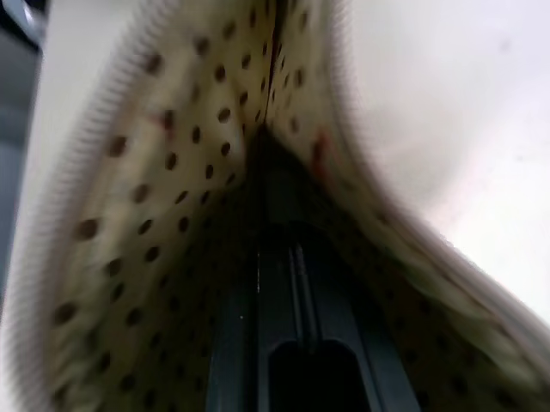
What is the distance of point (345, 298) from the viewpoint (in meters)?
0.06

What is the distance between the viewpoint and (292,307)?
0.06m

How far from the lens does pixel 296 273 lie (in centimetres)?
6.5

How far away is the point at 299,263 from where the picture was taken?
6.7 centimetres

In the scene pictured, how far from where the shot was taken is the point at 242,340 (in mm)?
57

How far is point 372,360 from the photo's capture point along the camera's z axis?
0.06m

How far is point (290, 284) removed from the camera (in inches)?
2.51

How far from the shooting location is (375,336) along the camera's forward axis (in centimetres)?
5.8
